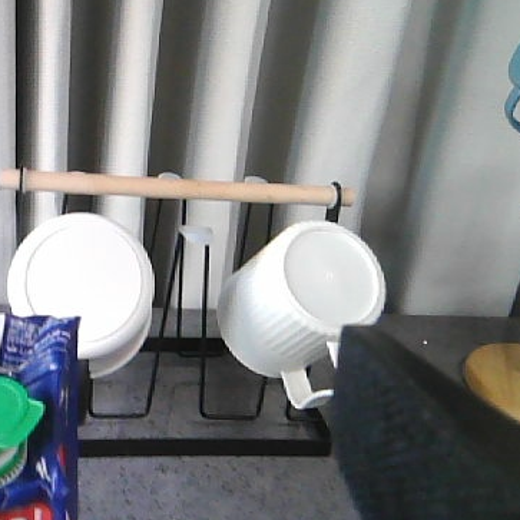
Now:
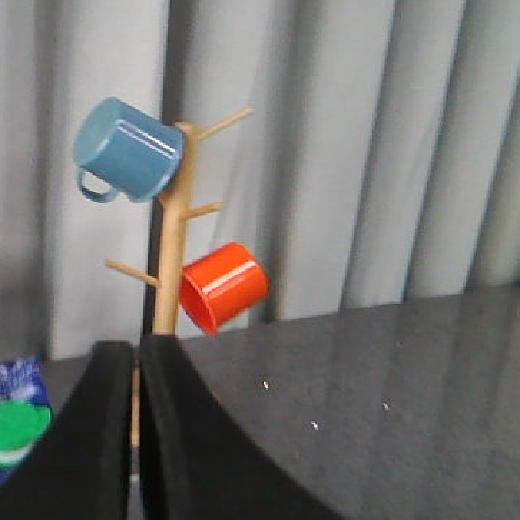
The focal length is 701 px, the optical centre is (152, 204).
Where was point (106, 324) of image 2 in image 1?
[477, 284]
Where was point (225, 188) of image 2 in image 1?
out of view
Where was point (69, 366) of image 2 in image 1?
[424, 321]
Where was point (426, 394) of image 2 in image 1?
out of view
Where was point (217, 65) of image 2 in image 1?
out of view
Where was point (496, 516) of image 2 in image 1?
out of view
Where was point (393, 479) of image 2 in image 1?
out of view
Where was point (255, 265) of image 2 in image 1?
out of view
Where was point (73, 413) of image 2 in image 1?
on the gripper
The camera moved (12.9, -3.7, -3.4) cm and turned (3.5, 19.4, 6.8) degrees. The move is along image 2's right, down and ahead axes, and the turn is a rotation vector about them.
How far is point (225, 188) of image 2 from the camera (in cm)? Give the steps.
Match in image 1: out of view, so can't triangulate
Depth ≈ 78.5 cm
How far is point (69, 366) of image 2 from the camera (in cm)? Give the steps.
Match in image 1: (424, 321)
Lens distortion: small
With the camera's turn undone = (424, 321) rotated by (-3.5, -19.4, -6.8) degrees = (189, 338)
Disparity in x = 189 - 69 = 120 px
Pixels from centre = 189 - 152 = 37 px
Depth = (focal length · move right - pixels from centre · move ahead) / disparity = (701 · 12.9 - 37 · (-3.4)) / 120 = (9042.9 - (-125.8)) / 120 = 9168.7 / 120 = 76.4 cm
